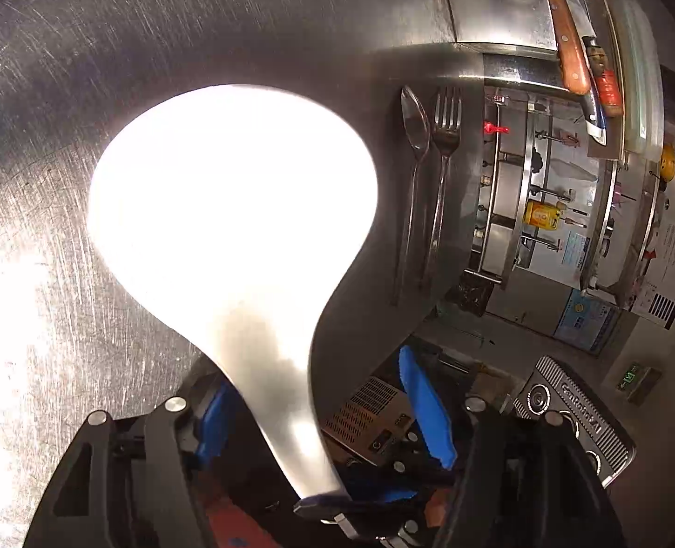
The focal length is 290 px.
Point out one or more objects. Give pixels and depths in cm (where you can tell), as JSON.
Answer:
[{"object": "spoon", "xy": [414, 166], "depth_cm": 20.5}, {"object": "white ladle", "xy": [232, 222], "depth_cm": 8.6}, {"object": "steel counter", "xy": [46, 96]}, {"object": "fork", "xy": [444, 166], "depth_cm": 22.9}]

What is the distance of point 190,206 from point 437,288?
0.301 m

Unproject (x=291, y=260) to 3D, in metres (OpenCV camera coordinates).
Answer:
(-0.015, -0.004, 0.095)

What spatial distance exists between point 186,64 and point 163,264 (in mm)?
71

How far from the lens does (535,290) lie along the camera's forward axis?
2.347 meters

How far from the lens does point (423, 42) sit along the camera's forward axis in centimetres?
16.9

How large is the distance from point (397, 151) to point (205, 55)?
14.1 centimetres

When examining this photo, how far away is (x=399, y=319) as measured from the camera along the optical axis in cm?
26.5

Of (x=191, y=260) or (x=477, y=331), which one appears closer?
(x=191, y=260)

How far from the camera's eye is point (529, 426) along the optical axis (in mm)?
64

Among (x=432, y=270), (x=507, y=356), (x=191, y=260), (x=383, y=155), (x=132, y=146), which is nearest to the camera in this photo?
(x=132, y=146)

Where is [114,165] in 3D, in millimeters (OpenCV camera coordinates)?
(-67, -34, 62)

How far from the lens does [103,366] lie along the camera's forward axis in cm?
7.5

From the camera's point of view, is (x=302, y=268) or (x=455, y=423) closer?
(x=455, y=423)

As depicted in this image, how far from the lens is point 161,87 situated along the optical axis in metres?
0.065

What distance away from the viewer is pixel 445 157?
22.2cm

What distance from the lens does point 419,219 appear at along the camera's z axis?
23.5 centimetres

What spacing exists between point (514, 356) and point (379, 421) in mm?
1725
